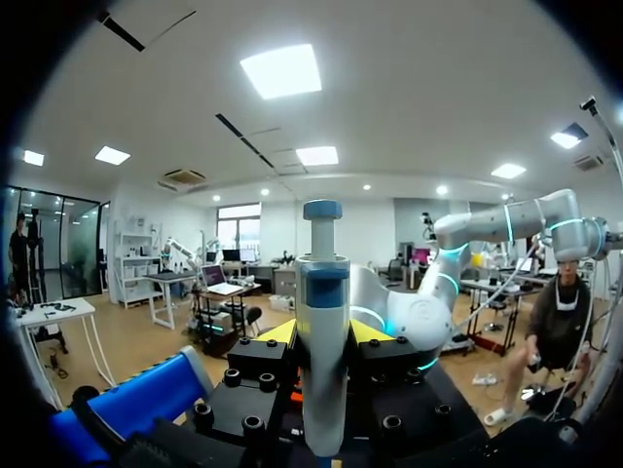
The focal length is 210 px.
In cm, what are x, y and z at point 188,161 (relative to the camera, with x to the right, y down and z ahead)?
(-220.0, -136.0, 268.8)

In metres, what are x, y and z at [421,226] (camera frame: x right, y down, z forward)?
(2.730, -0.472, 5.185)

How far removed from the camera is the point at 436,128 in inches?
79.86

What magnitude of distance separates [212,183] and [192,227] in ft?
5.866

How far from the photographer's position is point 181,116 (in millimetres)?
1561

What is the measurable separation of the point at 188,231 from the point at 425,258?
20.899 ft

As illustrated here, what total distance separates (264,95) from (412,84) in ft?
4.556

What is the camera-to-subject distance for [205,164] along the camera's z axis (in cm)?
294.2

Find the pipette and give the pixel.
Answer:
[322, 322]

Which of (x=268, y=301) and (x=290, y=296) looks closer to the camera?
(x=290, y=296)

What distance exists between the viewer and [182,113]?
152.1cm

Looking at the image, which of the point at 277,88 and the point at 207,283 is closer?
the point at 277,88

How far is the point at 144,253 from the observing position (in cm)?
329.0

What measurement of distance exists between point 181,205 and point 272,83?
4584mm

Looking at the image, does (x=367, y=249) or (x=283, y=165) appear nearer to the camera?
(x=283, y=165)

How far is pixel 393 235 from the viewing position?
5.258 m

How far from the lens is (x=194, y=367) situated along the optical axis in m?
0.208

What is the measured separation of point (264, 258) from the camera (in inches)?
219.25
